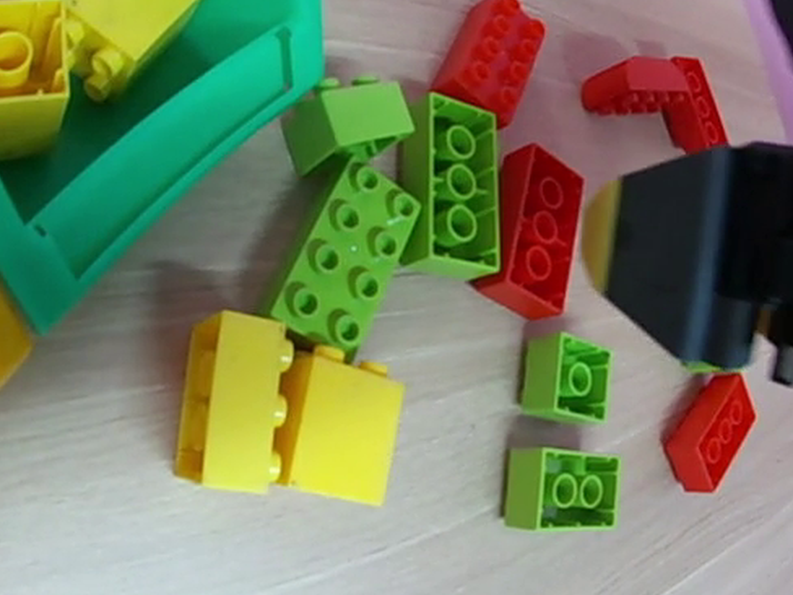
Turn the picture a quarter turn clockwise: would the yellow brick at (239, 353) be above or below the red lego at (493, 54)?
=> above
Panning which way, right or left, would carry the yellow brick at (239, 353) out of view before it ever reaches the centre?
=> right
